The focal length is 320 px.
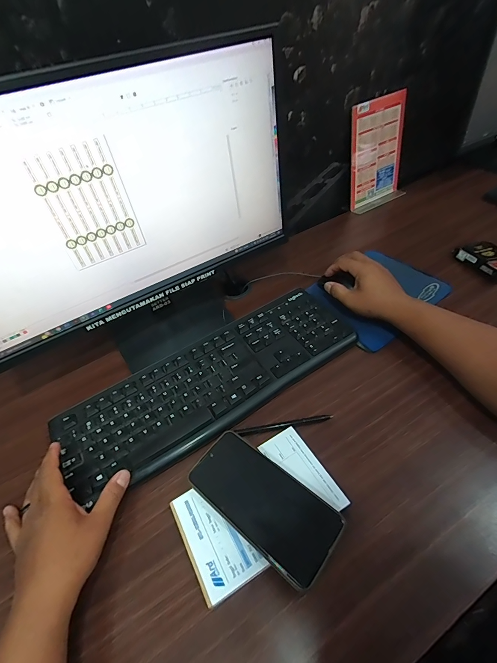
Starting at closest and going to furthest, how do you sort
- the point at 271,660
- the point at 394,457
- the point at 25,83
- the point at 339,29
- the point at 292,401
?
the point at 271,660 < the point at 25,83 < the point at 394,457 < the point at 292,401 < the point at 339,29

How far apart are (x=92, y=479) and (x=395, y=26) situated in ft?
2.975

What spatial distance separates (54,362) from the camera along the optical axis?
1.758 ft

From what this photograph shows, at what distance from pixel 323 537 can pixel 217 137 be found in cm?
48.3

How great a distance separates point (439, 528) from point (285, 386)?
222 mm

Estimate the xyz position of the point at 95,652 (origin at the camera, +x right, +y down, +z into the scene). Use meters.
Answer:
(-0.137, 0.288, 0.289)

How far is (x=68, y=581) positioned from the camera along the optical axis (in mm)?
286

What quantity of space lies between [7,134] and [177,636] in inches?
19.62

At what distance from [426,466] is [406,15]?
78.4 centimetres

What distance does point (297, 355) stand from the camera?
1.537 feet

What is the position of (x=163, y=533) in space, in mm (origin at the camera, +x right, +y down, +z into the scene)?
(-91, 216, 345)

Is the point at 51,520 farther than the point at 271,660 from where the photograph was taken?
Yes

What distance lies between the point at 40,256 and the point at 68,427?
0.737 feet

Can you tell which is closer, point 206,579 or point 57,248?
point 206,579

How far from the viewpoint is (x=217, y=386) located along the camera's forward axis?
17.59 inches

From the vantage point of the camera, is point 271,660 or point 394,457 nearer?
point 271,660

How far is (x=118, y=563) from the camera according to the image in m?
0.337

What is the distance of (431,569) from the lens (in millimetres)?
298

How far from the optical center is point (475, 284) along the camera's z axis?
0.566 meters

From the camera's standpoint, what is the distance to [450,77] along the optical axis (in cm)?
70.0

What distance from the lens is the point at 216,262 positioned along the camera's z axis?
0.528 metres

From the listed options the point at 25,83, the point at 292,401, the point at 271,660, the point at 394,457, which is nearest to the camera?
the point at 271,660

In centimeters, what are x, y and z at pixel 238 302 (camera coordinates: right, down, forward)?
(-1.9, -5.3, 58.7)
